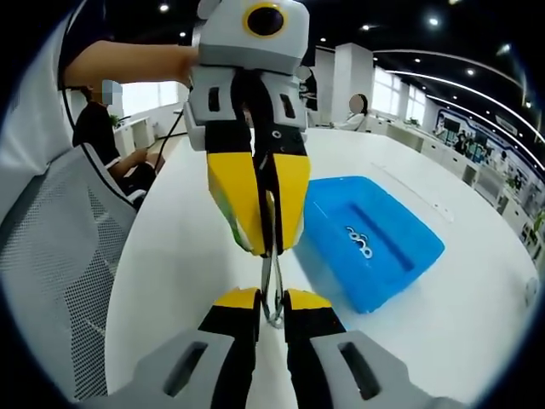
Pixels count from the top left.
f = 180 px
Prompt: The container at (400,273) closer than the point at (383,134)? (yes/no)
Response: yes

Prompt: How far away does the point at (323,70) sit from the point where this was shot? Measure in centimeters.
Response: Somewhere near 334.3 centimeters.

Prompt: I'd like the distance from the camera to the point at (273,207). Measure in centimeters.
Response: Around 8.6 centimeters.

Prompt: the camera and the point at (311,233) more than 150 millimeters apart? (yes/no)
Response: yes

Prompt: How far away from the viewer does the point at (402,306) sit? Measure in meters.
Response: Approximately 0.132 meters.

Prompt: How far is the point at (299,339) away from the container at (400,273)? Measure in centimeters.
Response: About 17.9 centimeters.

